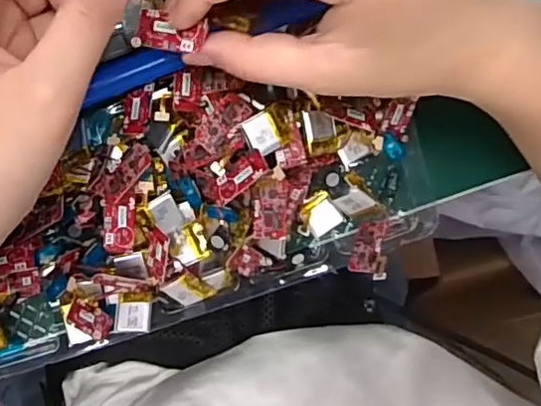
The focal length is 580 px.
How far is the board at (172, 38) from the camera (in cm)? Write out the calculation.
Edge pixels: (137, 27), (207, 37)
True size: about 2.7 cm
Size in pixels = sqrt((207 - 137)^2 + (37 - 27)^2) = 71 px
Depth = focal length * true size / size in pixels = 580 * 2.7 / 71 = 22.1 cm
